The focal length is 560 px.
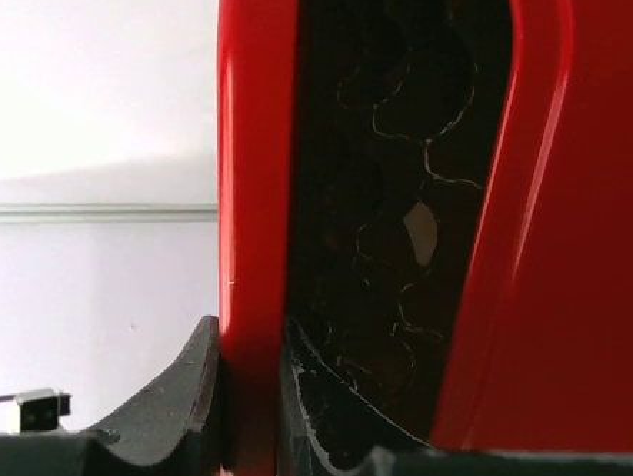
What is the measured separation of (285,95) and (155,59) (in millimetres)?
457

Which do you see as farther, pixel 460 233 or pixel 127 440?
pixel 460 233

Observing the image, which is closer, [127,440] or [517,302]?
[127,440]

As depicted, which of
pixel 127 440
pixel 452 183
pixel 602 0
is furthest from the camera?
pixel 452 183

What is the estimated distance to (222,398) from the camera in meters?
0.088

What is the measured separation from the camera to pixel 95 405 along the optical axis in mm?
993

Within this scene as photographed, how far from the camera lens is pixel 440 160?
160mm

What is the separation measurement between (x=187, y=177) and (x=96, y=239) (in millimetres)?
265

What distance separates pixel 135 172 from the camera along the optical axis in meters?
0.849

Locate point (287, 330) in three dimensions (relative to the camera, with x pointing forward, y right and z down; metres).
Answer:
(0.127, -0.007, 0.021)

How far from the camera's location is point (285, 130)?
96 millimetres

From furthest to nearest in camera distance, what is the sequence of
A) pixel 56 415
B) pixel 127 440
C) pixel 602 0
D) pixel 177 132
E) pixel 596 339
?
pixel 177 132 → pixel 56 415 → pixel 596 339 → pixel 602 0 → pixel 127 440

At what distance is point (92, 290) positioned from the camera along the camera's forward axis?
40.13 inches

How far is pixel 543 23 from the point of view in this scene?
107mm

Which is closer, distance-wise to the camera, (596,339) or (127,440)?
(127,440)

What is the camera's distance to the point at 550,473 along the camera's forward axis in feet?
0.110

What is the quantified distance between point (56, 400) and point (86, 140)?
0.327m

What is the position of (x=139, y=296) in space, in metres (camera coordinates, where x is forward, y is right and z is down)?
(1.040, -0.338, 0.111)

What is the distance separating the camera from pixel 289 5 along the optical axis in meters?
0.091

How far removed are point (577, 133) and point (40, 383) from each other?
1.063m

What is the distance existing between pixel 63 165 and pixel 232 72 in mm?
792

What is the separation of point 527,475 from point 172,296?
1066mm

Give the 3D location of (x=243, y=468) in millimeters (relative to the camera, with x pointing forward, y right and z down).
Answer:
(118, -16, 49)
